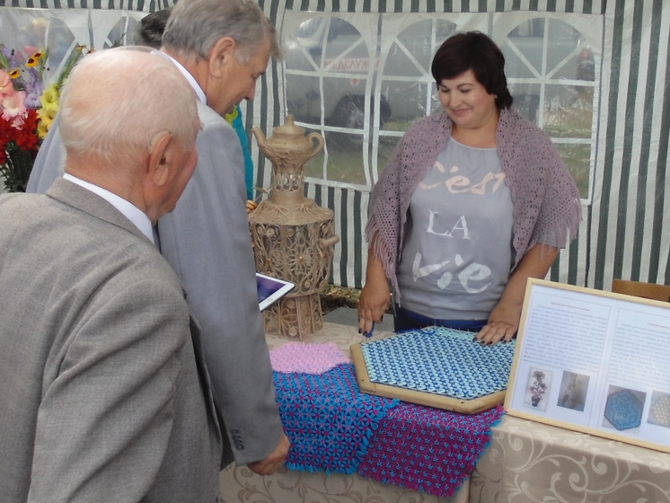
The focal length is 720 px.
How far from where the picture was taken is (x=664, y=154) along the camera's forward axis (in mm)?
4000

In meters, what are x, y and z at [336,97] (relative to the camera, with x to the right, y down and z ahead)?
(0.01, -1.06, 4.85)

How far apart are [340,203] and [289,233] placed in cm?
281

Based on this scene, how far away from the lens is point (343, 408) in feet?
6.31

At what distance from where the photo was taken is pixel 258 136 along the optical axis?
2.22 metres

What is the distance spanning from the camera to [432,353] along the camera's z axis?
2.14 m

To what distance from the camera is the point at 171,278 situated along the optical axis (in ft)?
3.65

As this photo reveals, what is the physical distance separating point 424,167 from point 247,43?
0.86 metres

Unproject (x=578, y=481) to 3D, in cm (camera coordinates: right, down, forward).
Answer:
(60, 57, 178)

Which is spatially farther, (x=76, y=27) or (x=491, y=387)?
(x=76, y=27)

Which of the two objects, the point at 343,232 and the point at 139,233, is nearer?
the point at 139,233

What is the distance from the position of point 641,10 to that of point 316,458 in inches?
127

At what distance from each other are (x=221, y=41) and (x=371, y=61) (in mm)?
3066

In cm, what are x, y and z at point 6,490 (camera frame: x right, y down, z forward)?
(-48, 35, 110)

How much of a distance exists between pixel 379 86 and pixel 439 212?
244 centimetres

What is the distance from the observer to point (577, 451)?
1.76 meters

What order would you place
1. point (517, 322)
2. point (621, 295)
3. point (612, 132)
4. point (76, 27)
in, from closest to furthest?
point (621, 295) → point (517, 322) → point (612, 132) → point (76, 27)

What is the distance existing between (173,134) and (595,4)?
3.51m

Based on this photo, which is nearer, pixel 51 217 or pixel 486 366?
pixel 51 217

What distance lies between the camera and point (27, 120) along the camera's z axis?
2.74m

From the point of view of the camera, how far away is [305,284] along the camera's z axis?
7.46ft

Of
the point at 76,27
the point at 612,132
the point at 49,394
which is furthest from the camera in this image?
the point at 76,27

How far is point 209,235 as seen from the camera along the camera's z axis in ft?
5.10
